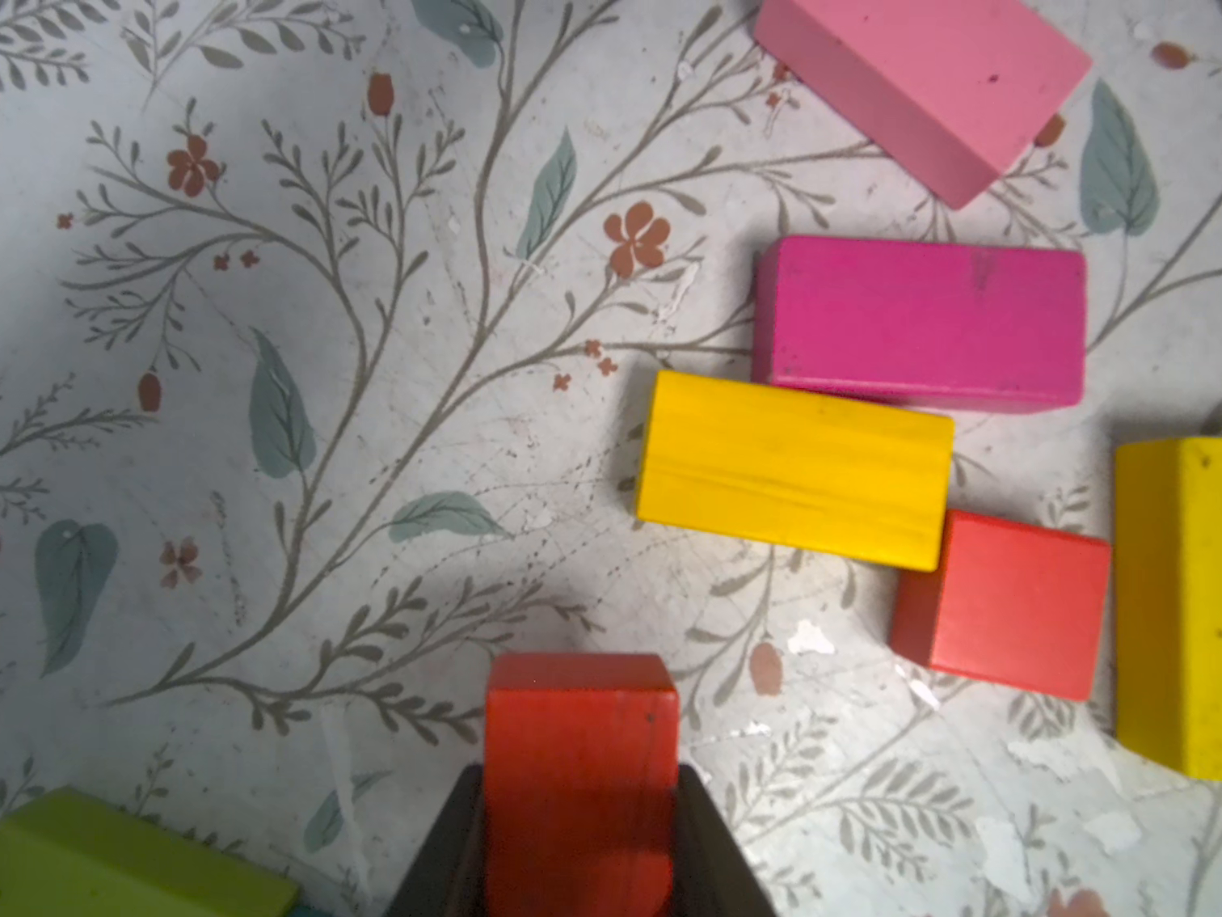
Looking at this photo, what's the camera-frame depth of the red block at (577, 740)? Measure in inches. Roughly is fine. 3
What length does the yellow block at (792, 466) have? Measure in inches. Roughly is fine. 2
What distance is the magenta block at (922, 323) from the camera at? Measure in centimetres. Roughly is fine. 11
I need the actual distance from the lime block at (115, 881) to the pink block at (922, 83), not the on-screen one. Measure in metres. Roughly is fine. 0.22
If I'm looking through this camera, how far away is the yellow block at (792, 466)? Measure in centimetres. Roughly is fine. 11
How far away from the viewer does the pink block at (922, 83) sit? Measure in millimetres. 107
